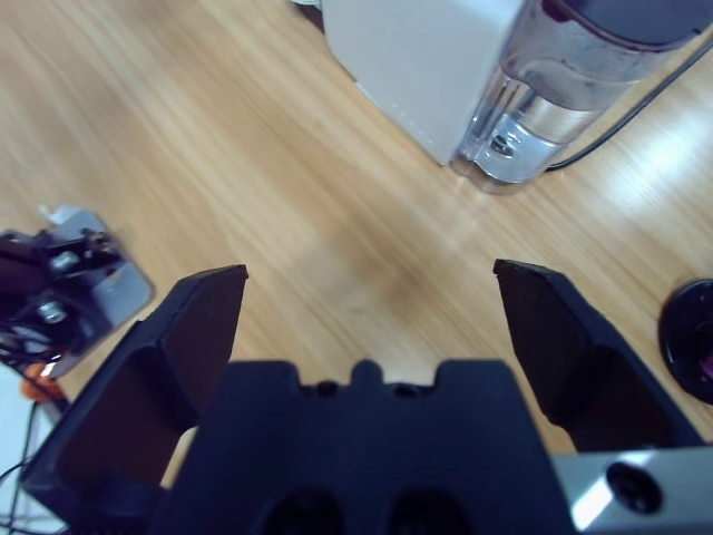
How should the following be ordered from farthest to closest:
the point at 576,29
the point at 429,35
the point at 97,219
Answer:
1. the point at 97,219
2. the point at 429,35
3. the point at 576,29

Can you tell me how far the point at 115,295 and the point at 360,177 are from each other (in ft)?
0.776

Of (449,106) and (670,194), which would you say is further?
(670,194)

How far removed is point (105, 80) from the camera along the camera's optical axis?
0.329m

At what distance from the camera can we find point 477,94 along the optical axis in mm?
220

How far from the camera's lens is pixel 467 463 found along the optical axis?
4.4 cm

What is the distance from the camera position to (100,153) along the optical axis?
0.313 meters

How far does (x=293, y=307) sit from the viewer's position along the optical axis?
0.943 feet

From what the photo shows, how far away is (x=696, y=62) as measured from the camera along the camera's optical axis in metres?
0.338

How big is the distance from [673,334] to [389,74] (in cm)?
32.8

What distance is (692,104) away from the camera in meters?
0.328

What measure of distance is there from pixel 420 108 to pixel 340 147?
83 mm

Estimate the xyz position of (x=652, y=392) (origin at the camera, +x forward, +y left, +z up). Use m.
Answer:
(0.062, -0.055, -0.021)

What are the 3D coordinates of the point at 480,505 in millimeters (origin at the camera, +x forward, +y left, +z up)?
(40, -14, -27)

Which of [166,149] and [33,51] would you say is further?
[33,51]

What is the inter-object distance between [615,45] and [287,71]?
0.941ft

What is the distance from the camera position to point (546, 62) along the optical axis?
0.573ft

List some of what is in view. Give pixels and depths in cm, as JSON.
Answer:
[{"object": "black capsule stand", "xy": [691, 351], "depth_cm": 27.2}, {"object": "white coffee machine", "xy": [412, 57], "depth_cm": 24.2}]
